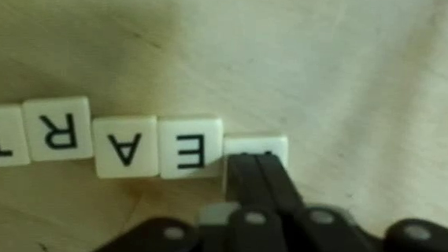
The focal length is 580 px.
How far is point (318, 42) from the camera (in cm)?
15.9
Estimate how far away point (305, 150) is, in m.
0.17
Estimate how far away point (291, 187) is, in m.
0.14
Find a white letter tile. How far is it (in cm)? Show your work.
Pixel: (256, 144)
Edge pixels: (224, 138), (289, 152)
Span in the image = √((289 − 224)² + (152 − 138)²) = 66 px
Actual span ≈ 2.0 cm
Depth = focal length × actual span ÷ span in the image = 580 × 2.0 ÷ 66 = 17.6 cm
